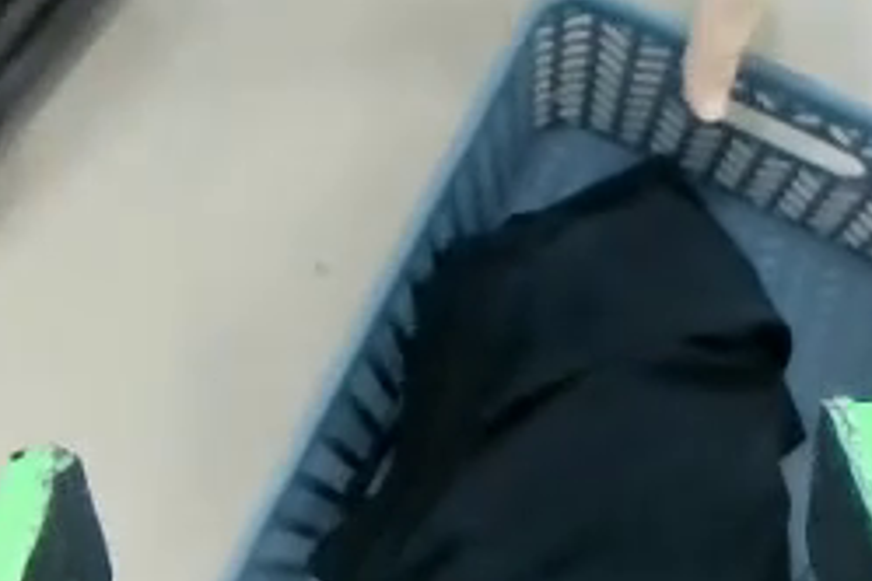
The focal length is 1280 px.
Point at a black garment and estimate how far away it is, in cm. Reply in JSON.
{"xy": [600, 425], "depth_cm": 43.4}
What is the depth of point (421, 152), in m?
0.615
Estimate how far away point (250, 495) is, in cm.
55.6
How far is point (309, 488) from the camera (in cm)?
46.4
